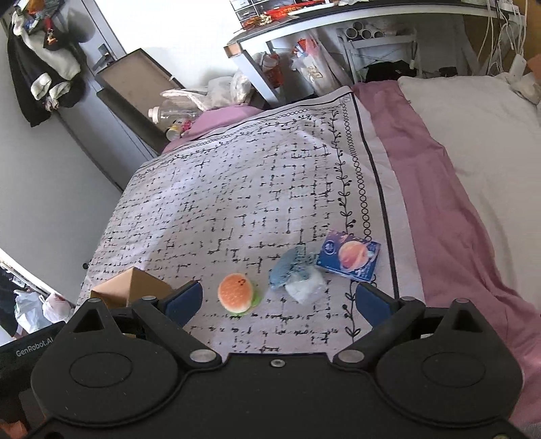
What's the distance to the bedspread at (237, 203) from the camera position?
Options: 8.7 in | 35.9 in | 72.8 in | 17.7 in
17.7 in
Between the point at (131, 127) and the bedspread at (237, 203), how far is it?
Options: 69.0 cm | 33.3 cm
69.0 cm
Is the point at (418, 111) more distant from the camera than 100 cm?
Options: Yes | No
No
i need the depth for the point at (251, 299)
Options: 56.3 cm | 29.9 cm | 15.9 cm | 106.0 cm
29.9 cm
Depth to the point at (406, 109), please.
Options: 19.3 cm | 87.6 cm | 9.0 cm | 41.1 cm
41.1 cm
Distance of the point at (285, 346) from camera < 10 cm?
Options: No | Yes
No
